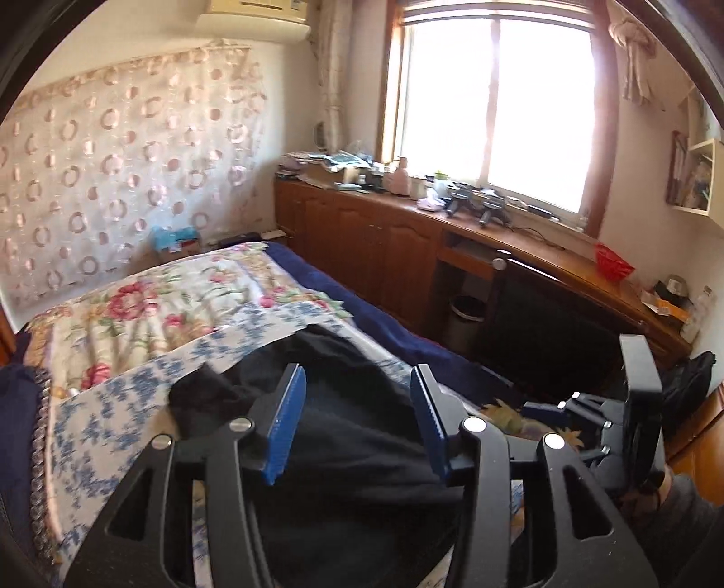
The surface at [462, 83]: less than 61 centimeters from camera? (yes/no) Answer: no
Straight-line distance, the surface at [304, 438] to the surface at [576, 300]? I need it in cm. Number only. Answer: 61.9
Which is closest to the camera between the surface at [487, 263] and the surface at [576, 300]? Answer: surface at [576, 300]
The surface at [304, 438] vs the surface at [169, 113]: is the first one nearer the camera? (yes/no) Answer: yes
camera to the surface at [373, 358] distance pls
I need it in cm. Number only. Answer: 39.1
